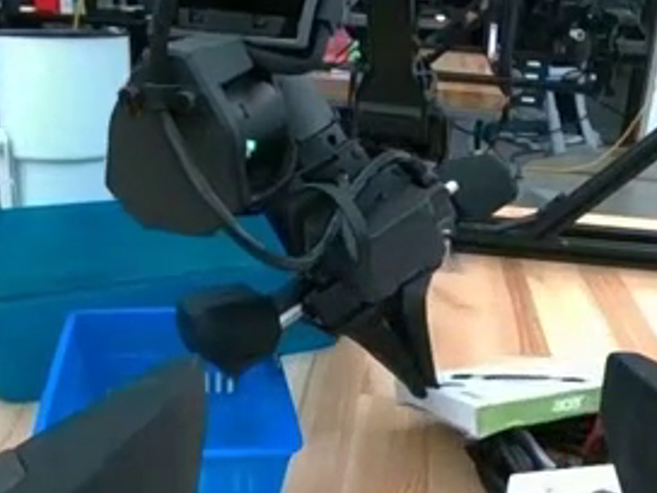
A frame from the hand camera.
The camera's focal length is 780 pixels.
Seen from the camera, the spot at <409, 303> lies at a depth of 41.1 centimetres.
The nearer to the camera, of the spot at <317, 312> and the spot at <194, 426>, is the spot at <194, 426>.
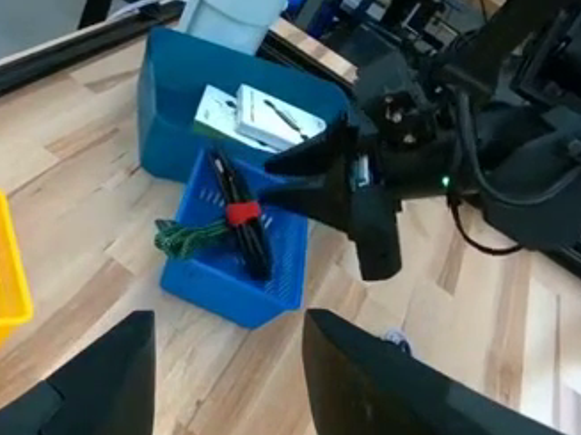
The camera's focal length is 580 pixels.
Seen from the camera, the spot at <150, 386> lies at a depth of 9.0 centimetres.
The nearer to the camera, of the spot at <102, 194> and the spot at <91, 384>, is the spot at <91, 384>.
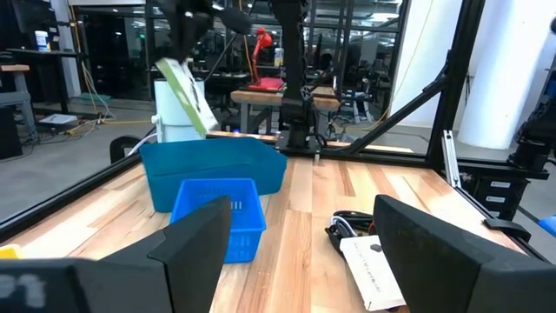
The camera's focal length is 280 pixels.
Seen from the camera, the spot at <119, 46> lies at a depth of 435.4 centimetres.
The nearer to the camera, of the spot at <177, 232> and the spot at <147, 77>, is the spot at <177, 232>.
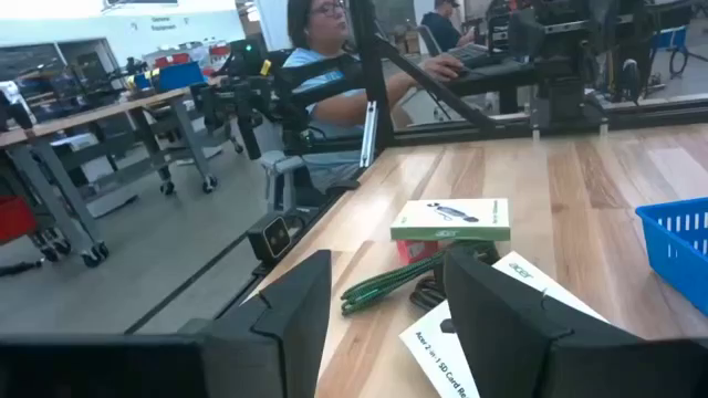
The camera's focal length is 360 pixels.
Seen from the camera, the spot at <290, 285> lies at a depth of 7.8 centimetres.
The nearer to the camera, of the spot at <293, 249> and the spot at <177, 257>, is the spot at <293, 249>.
